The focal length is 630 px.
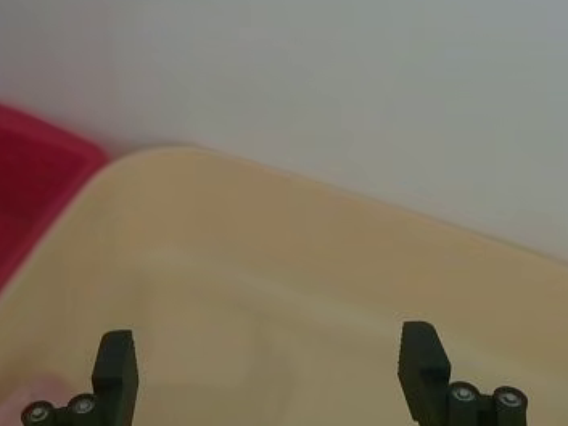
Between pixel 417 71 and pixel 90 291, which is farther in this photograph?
pixel 90 291

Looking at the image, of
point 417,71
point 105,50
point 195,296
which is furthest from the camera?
point 195,296

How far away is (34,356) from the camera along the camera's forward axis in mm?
274

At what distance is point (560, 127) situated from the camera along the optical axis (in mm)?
263

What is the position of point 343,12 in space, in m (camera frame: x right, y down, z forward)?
(0.023, -0.080, 0.253)

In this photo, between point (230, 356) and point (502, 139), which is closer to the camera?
point (502, 139)

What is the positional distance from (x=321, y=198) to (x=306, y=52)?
74 millimetres

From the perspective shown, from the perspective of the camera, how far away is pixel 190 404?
0.30 m

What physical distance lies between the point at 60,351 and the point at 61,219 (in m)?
0.07

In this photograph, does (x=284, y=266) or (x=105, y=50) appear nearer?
(x=105, y=50)

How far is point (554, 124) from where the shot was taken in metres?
0.26

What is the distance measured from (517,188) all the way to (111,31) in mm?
199

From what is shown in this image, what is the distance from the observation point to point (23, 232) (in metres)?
0.34

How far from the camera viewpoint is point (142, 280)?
0.34 m

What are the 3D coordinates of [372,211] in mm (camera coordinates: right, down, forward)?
(43, -1, 312)

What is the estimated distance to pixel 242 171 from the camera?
0.31 m

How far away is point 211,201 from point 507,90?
0.15m

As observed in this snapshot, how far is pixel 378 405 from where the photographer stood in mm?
325

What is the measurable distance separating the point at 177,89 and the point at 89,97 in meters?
0.05

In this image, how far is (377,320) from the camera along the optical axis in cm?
35.0

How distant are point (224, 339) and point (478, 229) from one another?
138mm

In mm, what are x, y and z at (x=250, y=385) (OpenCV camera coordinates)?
(-17, 86, 316)

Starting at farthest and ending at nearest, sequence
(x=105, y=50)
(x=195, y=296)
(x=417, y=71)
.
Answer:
(x=195, y=296)
(x=105, y=50)
(x=417, y=71)
